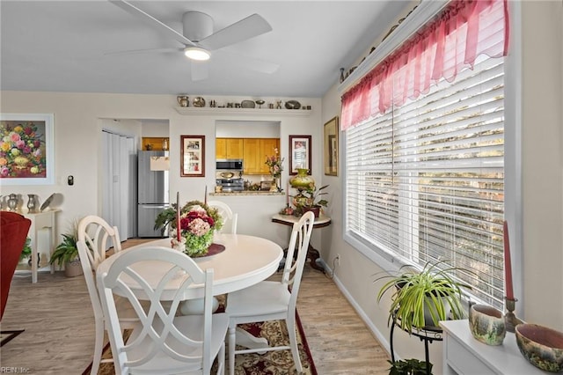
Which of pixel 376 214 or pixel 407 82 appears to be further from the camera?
pixel 376 214

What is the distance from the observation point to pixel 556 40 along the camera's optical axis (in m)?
0.83

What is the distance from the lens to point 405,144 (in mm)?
1727

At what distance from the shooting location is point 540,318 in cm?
88

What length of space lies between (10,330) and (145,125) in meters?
4.15

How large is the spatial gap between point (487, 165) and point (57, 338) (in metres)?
3.13

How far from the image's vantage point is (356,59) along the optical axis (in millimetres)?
2512

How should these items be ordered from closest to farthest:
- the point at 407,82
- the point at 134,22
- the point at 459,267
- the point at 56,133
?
the point at 459,267
the point at 407,82
the point at 134,22
the point at 56,133

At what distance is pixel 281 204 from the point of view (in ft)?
12.8

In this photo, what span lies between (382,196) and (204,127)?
271 cm

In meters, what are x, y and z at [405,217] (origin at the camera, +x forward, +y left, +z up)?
(1.75, -0.82, -0.20)

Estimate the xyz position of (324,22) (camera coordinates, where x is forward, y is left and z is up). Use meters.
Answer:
(1.91, -0.31, 1.20)

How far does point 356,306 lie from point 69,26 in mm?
3315

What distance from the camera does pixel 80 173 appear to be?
3654 millimetres

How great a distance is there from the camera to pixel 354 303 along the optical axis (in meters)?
2.53

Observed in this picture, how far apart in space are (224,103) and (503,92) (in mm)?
3374

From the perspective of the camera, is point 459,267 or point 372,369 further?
point 372,369

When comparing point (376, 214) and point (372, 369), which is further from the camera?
point (376, 214)

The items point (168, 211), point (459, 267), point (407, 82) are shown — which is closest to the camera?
point (459, 267)

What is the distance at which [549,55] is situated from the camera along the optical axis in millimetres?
849

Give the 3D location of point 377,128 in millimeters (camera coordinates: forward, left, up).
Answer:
(2135, -781, 475)

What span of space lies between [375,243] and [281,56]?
188 centimetres

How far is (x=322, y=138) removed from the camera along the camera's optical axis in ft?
12.7
